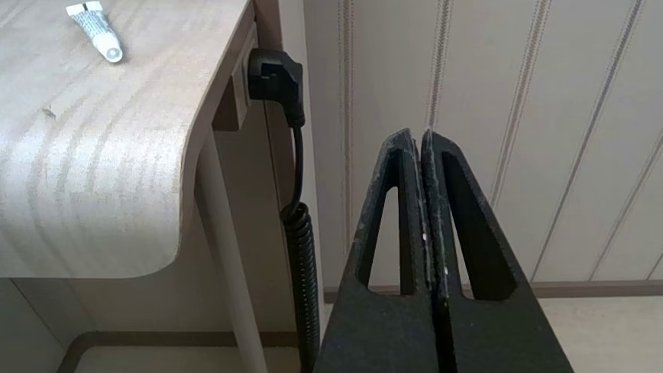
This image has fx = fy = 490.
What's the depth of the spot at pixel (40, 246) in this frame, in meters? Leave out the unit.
0.245
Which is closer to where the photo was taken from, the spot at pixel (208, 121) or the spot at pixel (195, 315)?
spot at pixel (208, 121)
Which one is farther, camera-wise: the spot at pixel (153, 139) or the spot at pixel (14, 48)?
spot at pixel (14, 48)
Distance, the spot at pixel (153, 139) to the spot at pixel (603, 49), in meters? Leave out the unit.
0.628
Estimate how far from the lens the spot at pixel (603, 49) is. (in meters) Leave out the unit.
0.637
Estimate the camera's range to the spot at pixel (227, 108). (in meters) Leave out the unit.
0.320
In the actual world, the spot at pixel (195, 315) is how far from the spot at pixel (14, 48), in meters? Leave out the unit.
0.782
